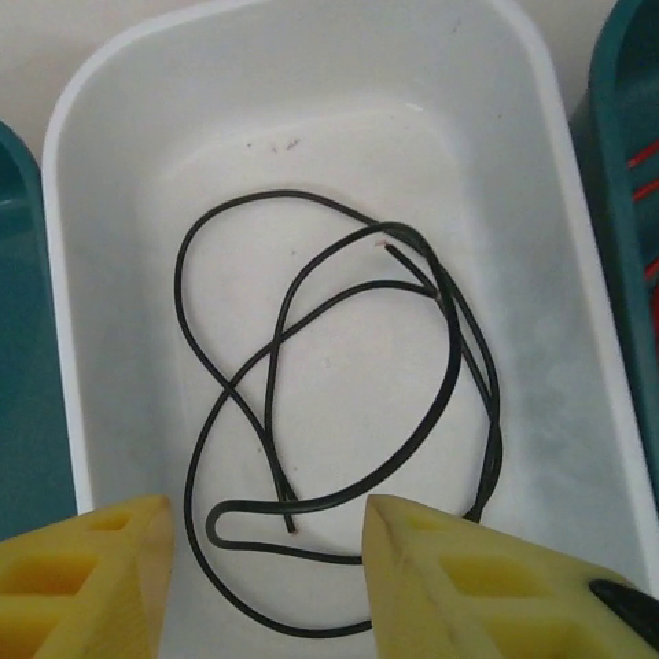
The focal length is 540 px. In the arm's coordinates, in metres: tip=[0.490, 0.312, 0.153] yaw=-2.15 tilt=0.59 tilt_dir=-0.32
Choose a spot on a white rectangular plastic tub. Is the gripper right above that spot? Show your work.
White rectangular plastic tub: pixel (415, 110)
Going straight down, the gripper lands at: (320, 444)
Error right in the image: about 0.040 m
Error up in the image: about 0.135 m
Image right, in the arm's axes = (cos(yaw), sin(yaw)) = (cos(-2.15), sin(-2.15)) = (-0.547, -0.837)
Image up, in the arm's axes = (-sin(yaw), cos(yaw)) = (0.837, -0.547)
Move = error right * image right + error up * image up = 0.040 * (-0.547, -0.837) + 0.135 * (0.837, -0.547) = (0.091, -0.107) m
Goal = tip + move = (0.490, 0.312) + (0.091, -0.107) = (0.581, 0.205) m
Distance to move = sqrt(0.091^2 + (-0.107)^2) = 0.140 m
Lined up (within 0.02 m)? 0.140 >= 0.02, so no
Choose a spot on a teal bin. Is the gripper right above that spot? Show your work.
Teal bin: pixel (645, 72)
Going straight down, the gripper lands at: (320, 444)
Error right in the image: about 0.122 m
Error up in the image: about 0.139 m
Image right, in the arm's axes = (cos(yaw), sin(yaw)) = (cos(-2.15), sin(-2.15)) = (-0.547, -0.837)
Image up, in the arm's axes = (-sin(yaw), cos(yaw)) = (0.837, -0.547)
Move = error right * image right + error up * image up = 0.122 * (-0.547, -0.837) + 0.139 * (0.837, -0.547) = (0.050, -0.178) m
Goal = tip + move = (0.490, 0.312) + (0.050, -0.178) = (0.540, 0.134) m
Distance to move = sqrt(0.050^2 + (-0.178)^2) = 0.185 m
Lined up (within 0.02 m)? 0.185 >= 0.02, so no
